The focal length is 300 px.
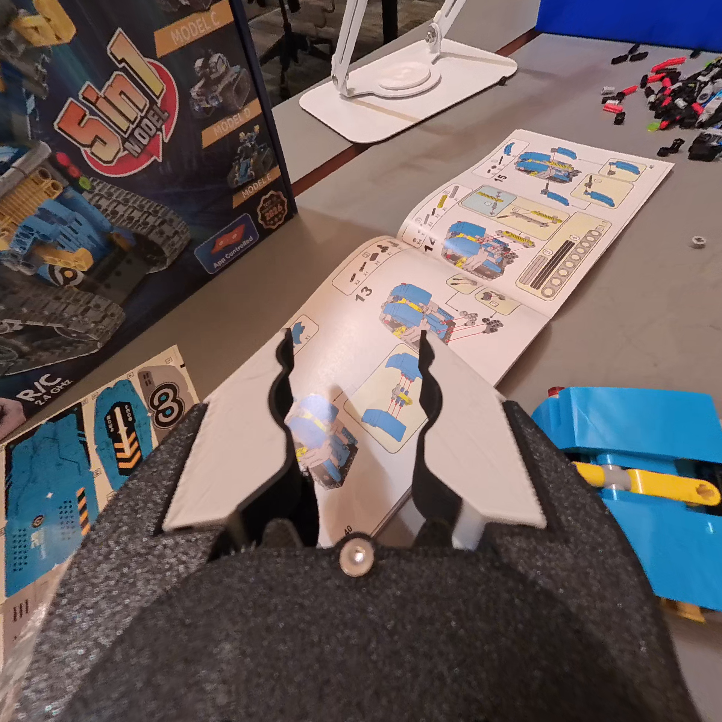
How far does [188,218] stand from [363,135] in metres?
0.22

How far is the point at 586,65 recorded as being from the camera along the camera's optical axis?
33.1 cm

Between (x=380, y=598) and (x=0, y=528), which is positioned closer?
(x=380, y=598)

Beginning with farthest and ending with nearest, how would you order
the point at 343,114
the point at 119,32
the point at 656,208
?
the point at 343,114, the point at 656,208, the point at 119,32

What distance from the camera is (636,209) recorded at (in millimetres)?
220

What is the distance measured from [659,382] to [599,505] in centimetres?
15.0

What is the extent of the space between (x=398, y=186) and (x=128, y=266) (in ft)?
0.73

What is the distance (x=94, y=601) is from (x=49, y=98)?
0.648 feet

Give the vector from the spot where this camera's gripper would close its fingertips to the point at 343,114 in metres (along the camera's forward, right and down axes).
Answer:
(0.194, -0.020, -0.268)

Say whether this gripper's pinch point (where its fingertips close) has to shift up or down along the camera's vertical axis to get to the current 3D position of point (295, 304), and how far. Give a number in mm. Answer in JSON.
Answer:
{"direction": "up", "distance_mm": 27}

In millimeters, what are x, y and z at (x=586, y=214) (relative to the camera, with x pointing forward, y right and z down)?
(221, 164, -107)

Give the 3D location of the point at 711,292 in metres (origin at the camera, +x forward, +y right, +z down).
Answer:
(0.184, 0.213, -0.042)

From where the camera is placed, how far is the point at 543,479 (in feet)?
0.23

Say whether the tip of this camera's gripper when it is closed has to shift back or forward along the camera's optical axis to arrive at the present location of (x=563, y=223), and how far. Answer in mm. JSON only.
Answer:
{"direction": "forward", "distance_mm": 62}

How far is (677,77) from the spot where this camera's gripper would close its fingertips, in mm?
421

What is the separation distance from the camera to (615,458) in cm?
10.7

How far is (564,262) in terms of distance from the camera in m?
0.20

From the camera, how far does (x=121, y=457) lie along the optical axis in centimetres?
18.5

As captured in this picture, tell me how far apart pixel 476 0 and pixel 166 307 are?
0.65 metres

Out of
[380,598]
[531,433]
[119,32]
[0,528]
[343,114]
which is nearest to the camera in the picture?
[380,598]

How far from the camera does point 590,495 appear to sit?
65 millimetres

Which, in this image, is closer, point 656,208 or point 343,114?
point 656,208

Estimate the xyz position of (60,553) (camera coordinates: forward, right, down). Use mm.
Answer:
(163, -161, 104)

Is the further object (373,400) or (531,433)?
(373,400)

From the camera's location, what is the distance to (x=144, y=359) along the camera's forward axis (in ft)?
0.72

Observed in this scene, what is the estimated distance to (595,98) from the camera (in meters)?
0.30

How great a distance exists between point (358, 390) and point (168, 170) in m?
0.17
